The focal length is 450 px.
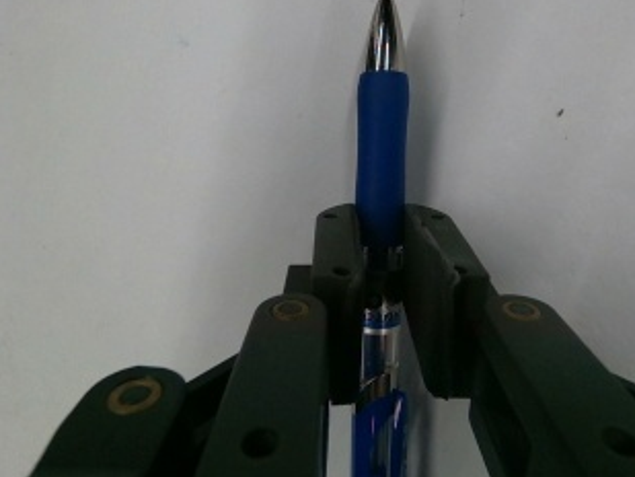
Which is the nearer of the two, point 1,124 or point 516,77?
point 516,77

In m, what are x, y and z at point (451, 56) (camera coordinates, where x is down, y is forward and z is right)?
(-0.044, 0.105, 0.032)

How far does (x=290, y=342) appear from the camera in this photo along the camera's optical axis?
6.6 cm

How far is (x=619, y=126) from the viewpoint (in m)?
0.093

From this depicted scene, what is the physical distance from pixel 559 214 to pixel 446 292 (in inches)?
1.84

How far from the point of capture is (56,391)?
17.1 centimetres

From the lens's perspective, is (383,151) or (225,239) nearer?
(383,151)

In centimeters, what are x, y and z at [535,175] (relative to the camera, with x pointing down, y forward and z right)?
(-1.5, 10.1, 5.1)

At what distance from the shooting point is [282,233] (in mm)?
128

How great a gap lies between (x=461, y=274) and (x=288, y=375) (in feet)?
0.108

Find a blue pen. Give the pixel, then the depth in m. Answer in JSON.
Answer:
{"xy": [381, 165], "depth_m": 0.090}

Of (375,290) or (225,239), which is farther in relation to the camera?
(225,239)

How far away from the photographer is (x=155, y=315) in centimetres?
14.9

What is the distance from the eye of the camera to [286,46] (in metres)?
0.121

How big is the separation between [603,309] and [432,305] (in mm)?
50

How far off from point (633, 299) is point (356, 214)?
66 millimetres

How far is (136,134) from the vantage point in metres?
0.143

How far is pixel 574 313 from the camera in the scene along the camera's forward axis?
0.101 m
